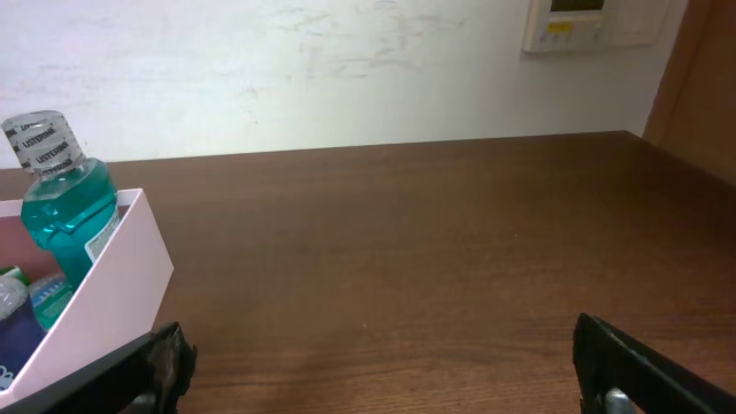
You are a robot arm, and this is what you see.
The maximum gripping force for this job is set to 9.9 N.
What's the camera depth reading for the white wall @ column 346, row 69 in mm?
565
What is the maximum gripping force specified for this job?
The maximum gripping force is 9.9 N.
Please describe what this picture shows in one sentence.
The picture shows a brown wooden surface against a white wall, with a pale pink box of toiletry bottles on the left, a control unit on the wall and dark gripper fingers at the lower edge.
Would you say the mouthwash bottle @ column 63, row 207 lies more than 400 millimeters from where the camera is?
No
Can you tell me which is farther away, the spot at pixel column 251, row 273 or the spot at pixel column 510, row 192?
spot at pixel column 510, row 192
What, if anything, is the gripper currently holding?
The gripper is not holding anything.
What's the distance to the wall panel @ column 581, row 22 from the camera position in mm?
554
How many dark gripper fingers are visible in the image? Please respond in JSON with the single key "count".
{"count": 2}
